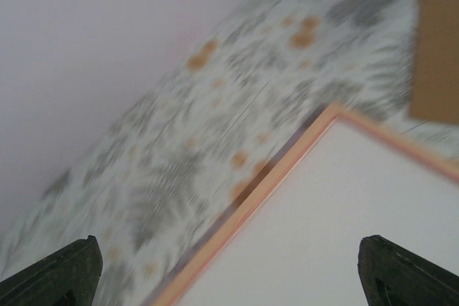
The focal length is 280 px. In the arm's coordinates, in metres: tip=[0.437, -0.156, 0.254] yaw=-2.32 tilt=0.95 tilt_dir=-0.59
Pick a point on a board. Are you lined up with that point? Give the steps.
Board: at (367, 185)
Going straight down, the gripper lands at: (276, 286)
Gap right in the picture: about 0.118 m
Gap up in the picture: about 0.108 m
Picture right, in the arm's axes = (cos(yaw), sin(yaw)) = (cos(-2.32), sin(-2.32)) = (-0.681, -0.732)
Picture up, in the arm's axes = (-sin(yaw), cos(yaw)) = (0.732, -0.681)
Move = gap right * picture right + gap up * picture up = 0.118 * (-0.681, -0.732) + 0.108 * (0.732, -0.681) = (-0.001, -0.160) m
New position = tip + move = (0.437, -0.156) + (-0.001, -0.160) = (0.436, -0.316) m
Distance to move = sqrt((-0.001)^2 + (-0.160)^2) = 0.160 m
Lined up (within 0.02 m)? 0.160 >= 0.02, so no
